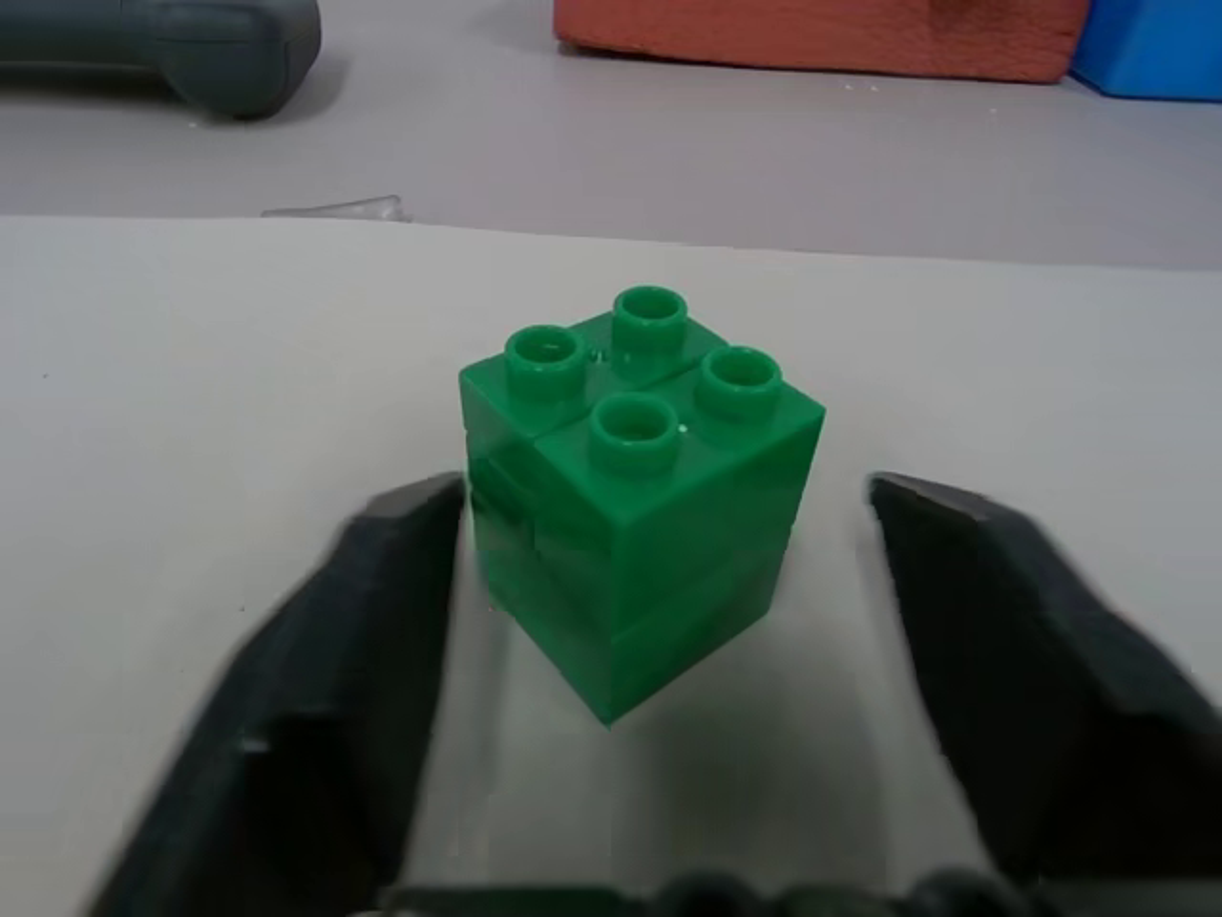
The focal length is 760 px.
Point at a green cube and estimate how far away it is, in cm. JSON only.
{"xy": [642, 447], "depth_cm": 7.6}
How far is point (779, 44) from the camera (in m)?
0.302
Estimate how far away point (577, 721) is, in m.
0.096
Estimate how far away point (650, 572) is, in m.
0.081
